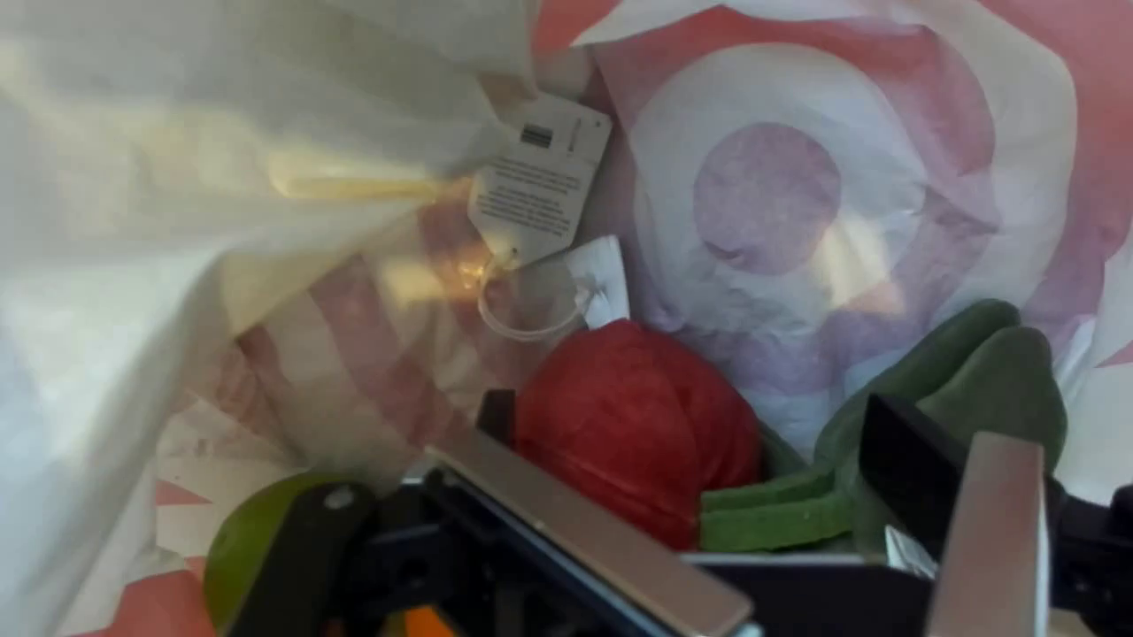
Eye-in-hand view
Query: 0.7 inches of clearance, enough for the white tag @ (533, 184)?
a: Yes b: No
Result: b
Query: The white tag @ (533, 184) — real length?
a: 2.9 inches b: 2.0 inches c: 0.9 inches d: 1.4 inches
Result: b
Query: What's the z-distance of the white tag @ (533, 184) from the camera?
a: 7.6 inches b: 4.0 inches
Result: a
